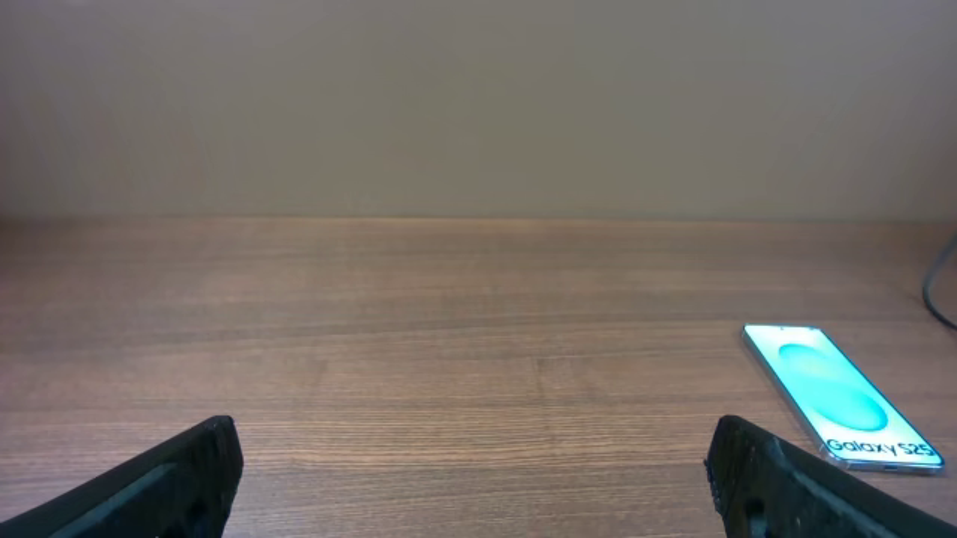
Relative to the end effector, the phone near column 865, row 435 falls on the right.
